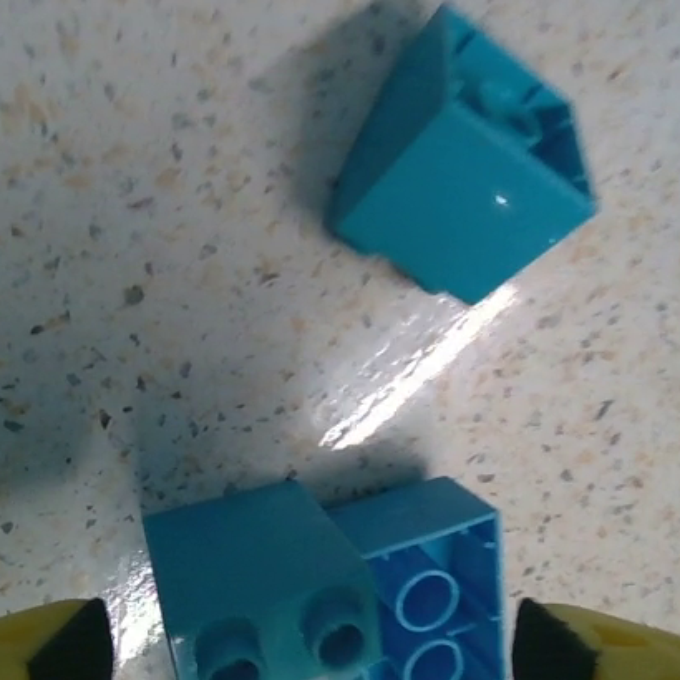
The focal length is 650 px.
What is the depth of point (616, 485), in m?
0.160
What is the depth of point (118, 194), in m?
0.108
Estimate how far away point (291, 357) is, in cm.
12.5
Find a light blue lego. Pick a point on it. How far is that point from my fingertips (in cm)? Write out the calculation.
Where the fingertips would meet: pixel (312, 634), depth: about 9.3 cm
Light blue lego: pixel (463, 174), depth: about 9.8 cm
Forward = object depth - fingertip depth = 9.8 - 9.3 = 0.5 cm
Right of the fingertips: about 2.3 cm
Down from the fingertips: about -6.8 cm
Straight-line distance = sqrt(forward^2 + right^2 + down^2) = sqrt(0.5^2 + 2.3^2 + (-6.8)^2) = 7.2 cm
